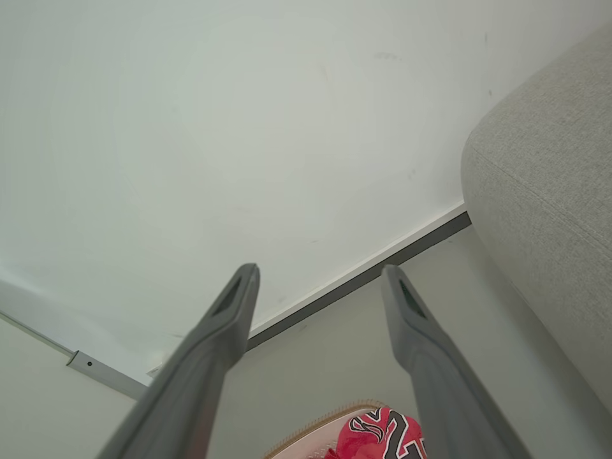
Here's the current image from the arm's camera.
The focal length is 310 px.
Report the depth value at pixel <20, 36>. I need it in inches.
22.5
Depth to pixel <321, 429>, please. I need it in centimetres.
45.1
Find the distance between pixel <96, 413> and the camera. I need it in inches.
30.8
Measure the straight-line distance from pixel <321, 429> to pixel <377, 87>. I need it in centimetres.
60.3
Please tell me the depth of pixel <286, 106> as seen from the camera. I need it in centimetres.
61.6
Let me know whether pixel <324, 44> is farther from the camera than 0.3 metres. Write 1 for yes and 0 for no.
1
